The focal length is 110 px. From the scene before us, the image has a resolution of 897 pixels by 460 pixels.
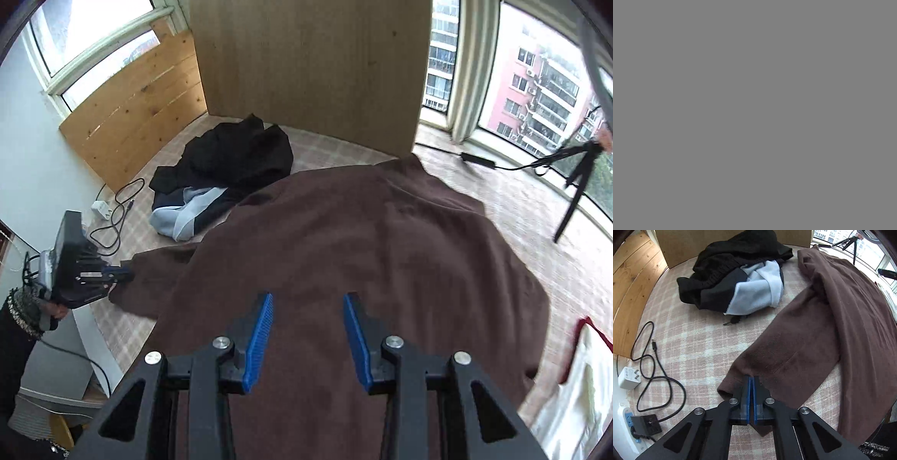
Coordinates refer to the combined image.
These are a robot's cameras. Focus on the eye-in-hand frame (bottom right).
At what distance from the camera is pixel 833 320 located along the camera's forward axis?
15.1 cm

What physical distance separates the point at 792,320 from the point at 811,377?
80mm

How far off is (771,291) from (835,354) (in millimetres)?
132

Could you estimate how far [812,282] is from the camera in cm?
16.2

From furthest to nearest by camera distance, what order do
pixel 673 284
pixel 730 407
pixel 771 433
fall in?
pixel 673 284 > pixel 771 433 > pixel 730 407

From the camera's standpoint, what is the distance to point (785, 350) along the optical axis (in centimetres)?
13.3

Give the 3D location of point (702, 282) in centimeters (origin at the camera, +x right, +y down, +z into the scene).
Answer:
(-8.2, -10.0, 14.2)

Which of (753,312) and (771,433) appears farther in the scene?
(753,312)

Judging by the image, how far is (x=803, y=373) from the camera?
0.128 m

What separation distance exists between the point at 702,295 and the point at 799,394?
179 millimetres

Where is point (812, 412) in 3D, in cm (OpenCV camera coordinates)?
(3.9, 4.5, 5.7)

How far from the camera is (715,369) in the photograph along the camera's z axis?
13.4cm

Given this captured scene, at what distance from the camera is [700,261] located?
153 millimetres

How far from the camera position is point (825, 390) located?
122 millimetres

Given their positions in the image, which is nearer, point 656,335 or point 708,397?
point 708,397

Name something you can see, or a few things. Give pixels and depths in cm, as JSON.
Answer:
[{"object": "bed", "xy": [695, 342], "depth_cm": 14.6}, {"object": "brown sweater", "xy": [845, 328], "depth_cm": 12.7}]

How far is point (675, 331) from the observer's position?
154mm

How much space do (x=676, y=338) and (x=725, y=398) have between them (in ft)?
0.400
